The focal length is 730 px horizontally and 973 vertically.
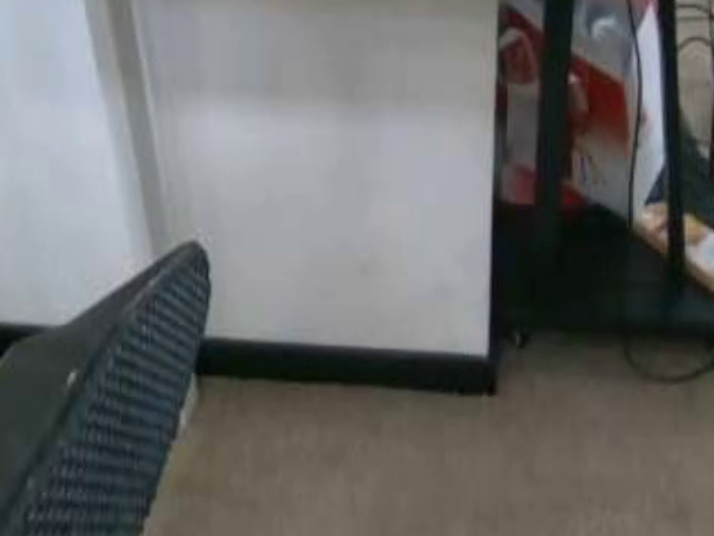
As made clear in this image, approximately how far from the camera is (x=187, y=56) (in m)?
0.925

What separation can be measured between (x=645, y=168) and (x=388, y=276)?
41.6 centimetres

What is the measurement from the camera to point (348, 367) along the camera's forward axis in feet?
3.543

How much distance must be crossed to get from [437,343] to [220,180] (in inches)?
13.49

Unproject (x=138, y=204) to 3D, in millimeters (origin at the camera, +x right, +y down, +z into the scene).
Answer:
(-255, -57, 910)

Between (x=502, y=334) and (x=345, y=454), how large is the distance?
28.2 centimetres

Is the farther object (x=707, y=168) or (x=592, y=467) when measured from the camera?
(x=707, y=168)

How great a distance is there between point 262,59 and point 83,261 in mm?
369

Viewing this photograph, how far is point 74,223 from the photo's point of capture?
106.3 cm

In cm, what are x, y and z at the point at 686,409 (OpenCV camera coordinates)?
(47.3, 15.4, 101.7)

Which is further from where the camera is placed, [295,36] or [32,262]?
[32,262]

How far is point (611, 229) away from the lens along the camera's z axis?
1196mm

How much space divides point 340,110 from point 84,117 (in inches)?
13.35

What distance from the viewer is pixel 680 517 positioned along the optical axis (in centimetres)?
89.2

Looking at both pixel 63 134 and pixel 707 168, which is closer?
pixel 63 134

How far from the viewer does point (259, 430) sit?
3.422 feet

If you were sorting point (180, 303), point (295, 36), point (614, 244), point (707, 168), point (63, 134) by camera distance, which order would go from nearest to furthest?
point (180, 303) < point (295, 36) < point (63, 134) < point (614, 244) < point (707, 168)

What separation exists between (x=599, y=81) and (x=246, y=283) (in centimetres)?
54.9

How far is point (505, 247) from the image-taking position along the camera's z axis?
1.174 m

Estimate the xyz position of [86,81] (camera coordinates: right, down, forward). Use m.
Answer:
(-0.340, -0.179, 0.969)

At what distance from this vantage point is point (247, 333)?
1089 mm

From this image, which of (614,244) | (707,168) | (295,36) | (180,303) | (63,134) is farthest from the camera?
(707,168)

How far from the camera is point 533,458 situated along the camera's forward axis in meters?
0.972
